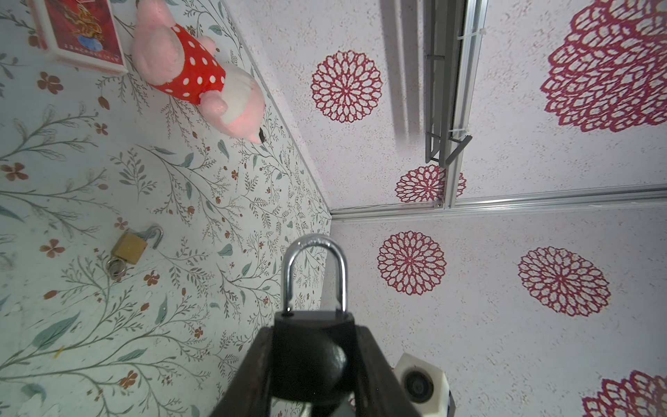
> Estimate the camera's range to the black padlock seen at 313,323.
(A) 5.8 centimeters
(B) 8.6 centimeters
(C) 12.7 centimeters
(B) 8.6 centimeters
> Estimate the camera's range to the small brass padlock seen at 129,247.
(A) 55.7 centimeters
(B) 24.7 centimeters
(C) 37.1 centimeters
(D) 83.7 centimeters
(B) 24.7 centimeters
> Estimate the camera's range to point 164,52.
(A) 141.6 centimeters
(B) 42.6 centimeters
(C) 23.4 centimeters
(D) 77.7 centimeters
(C) 23.4 centimeters
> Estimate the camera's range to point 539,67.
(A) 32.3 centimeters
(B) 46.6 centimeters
(B) 46.6 centimeters
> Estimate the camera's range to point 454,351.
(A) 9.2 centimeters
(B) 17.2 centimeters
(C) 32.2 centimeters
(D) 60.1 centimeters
(D) 60.1 centimeters
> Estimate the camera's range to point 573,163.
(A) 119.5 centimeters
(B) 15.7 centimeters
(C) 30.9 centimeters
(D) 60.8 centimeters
(D) 60.8 centimeters
